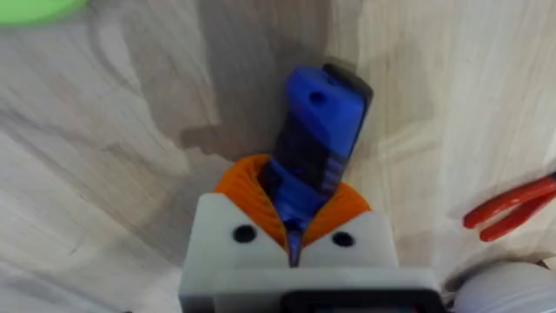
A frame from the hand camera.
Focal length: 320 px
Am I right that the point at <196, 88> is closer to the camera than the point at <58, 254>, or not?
yes
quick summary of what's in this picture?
A wrist camera view of a gripper over a pale wood-grain surface, with a blue and black object between its fingers, a red-handled tool and a white rounded item to the right, and a bright green item at the top left.
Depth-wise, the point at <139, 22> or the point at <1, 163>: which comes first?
the point at <139, 22>
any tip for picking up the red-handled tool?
Close on both red handles together so they don't swing apart.
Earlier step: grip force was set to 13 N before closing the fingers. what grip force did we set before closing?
13 N
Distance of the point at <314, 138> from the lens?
6.2 in
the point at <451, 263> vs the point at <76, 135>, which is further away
the point at <451, 263>
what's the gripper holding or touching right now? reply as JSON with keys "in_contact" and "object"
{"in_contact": true, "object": "blue and black elongated object"}
